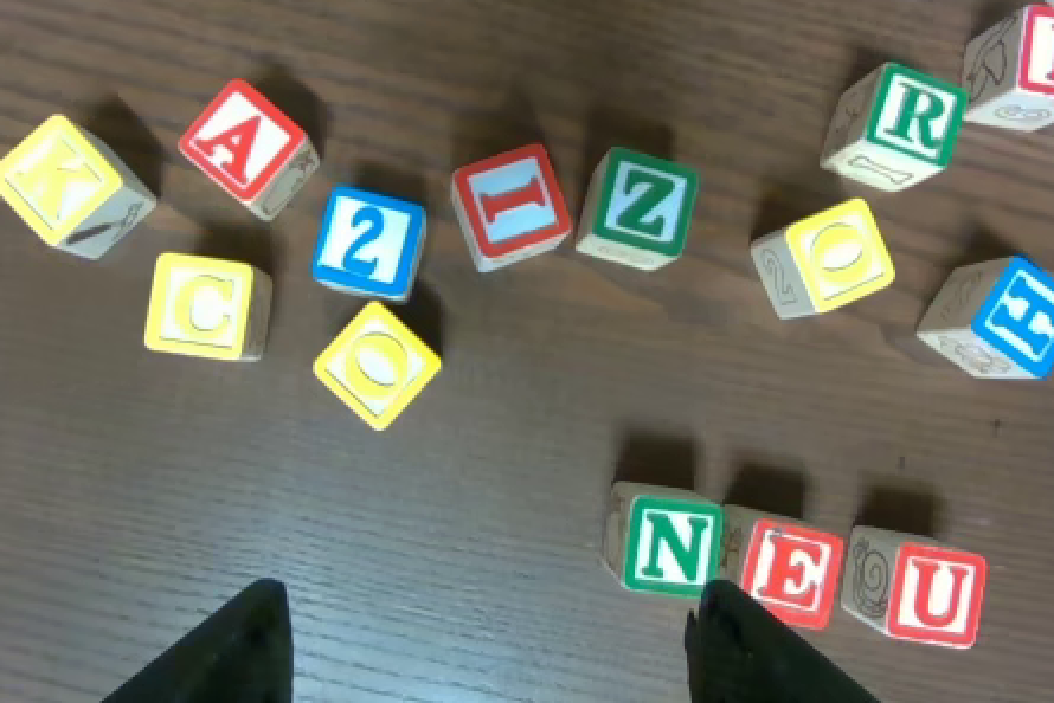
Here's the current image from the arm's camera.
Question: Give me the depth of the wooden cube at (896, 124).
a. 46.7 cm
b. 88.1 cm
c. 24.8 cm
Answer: c

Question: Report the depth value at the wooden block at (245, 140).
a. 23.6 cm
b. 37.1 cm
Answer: a

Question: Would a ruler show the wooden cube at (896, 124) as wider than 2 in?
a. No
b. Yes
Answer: a

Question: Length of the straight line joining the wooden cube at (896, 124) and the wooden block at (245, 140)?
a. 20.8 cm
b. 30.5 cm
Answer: a

